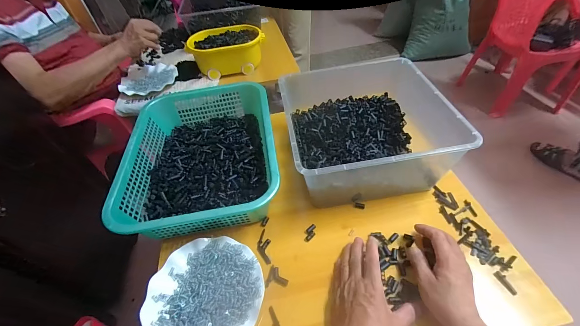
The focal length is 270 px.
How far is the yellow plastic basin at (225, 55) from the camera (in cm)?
90.6
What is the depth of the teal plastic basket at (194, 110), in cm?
58.7
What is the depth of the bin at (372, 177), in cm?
56.4
